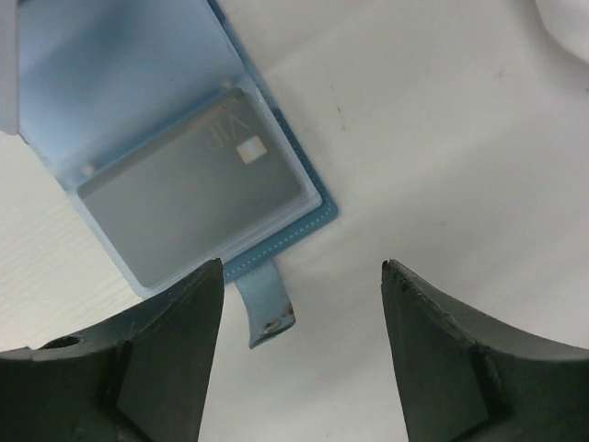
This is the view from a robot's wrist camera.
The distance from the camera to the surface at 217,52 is 6.6 inches.
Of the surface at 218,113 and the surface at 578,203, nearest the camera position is the surface at 218,113.
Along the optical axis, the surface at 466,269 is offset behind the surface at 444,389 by 4.8 inches.
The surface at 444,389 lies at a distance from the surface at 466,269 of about 5.4 inches.
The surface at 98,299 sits 7.8 inches from the camera.
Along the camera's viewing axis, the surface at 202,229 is 7.1 inches out.
